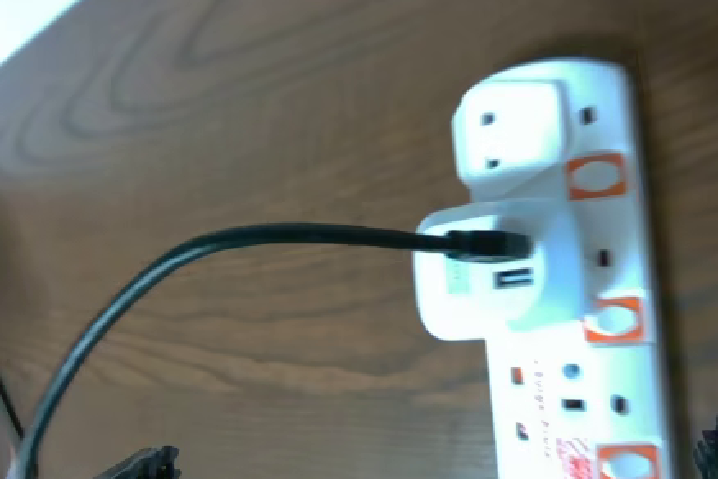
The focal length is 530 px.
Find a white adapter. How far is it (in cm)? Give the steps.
Pixel: (559, 309)
Edges: (436, 336), (656, 314)
Size in the image = √((656 - 436)² + (336 - 314)²) = 221 px
Actual size ≈ 8.2 cm
Depth = focal length × actual size / size in the image = 530 × 8.2 / 221 = 19.7 cm
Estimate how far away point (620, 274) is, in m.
0.20
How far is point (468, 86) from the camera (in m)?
0.26
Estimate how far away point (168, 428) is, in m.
0.41
